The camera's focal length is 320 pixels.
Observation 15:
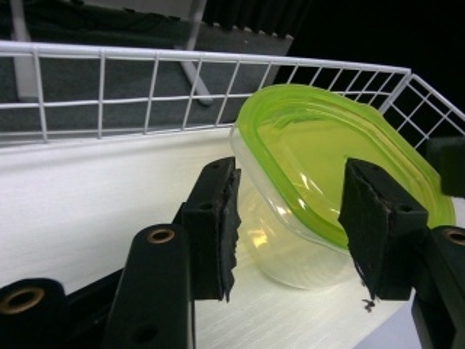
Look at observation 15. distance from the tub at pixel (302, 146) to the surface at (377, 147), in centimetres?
4.5 centimetres
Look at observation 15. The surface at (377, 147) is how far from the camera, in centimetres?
17.1 centimetres
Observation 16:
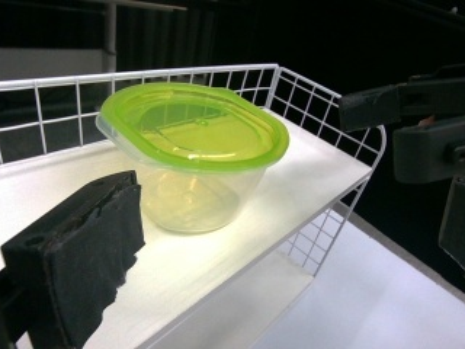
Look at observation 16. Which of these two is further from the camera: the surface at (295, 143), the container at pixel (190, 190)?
the surface at (295, 143)
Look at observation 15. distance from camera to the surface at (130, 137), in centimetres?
18.8 centimetres
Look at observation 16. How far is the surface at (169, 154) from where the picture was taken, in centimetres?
15.4 centimetres
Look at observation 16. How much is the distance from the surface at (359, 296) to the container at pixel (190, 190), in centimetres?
37.3 centimetres
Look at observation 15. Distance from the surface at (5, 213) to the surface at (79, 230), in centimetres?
2.9 centimetres
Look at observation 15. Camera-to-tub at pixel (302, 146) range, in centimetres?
16.2 centimetres
